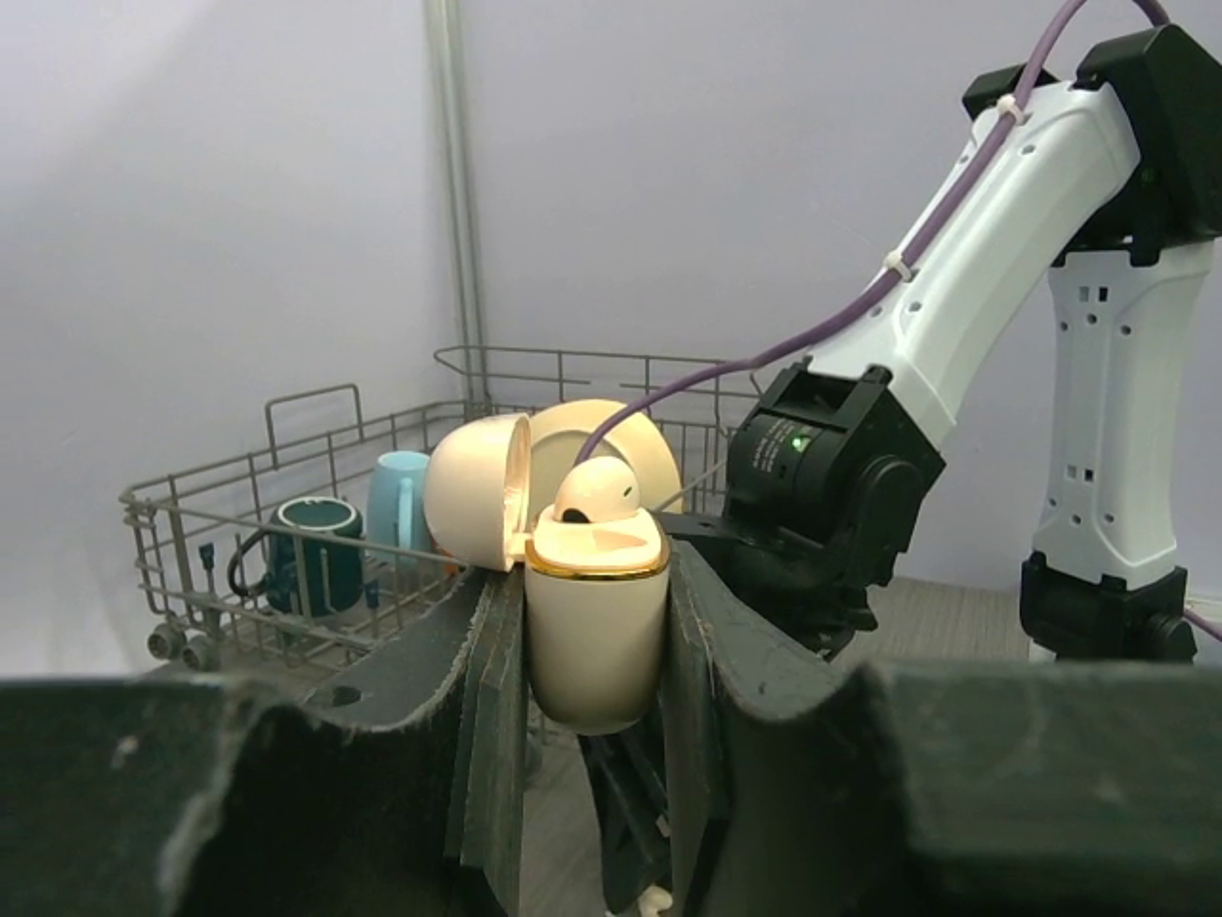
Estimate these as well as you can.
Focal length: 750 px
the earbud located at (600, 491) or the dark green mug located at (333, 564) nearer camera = earbud
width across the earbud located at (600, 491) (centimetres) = 1.5
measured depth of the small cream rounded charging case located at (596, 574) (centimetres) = 11.6
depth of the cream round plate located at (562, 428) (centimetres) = 69.9
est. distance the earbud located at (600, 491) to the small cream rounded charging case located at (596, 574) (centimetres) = 2.2
